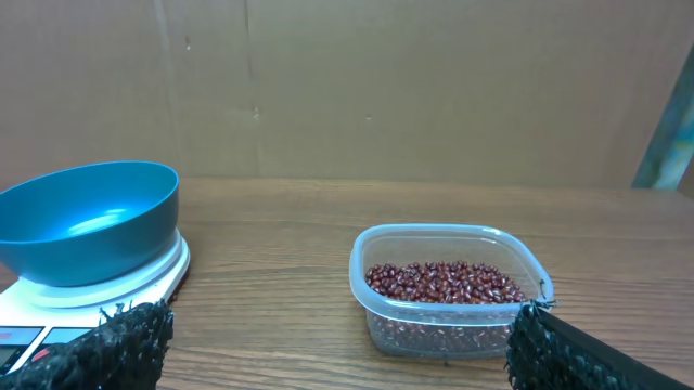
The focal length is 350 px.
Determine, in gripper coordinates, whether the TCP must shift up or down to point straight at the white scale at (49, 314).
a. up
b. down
b. down
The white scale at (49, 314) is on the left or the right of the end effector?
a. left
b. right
a. left
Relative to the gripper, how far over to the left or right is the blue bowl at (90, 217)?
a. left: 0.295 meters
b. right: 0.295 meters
a. left: 0.295 meters
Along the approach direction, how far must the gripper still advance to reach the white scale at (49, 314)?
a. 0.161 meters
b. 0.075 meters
a. 0.161 meters
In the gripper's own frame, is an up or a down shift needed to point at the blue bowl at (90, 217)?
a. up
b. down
b. down
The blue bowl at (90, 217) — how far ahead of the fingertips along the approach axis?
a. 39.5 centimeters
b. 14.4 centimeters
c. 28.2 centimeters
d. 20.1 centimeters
c. 28.2 centimeters
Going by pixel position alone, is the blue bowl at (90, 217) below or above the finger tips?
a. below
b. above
b. above
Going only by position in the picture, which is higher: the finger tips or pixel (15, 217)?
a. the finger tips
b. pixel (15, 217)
b. pixel (15, 217)
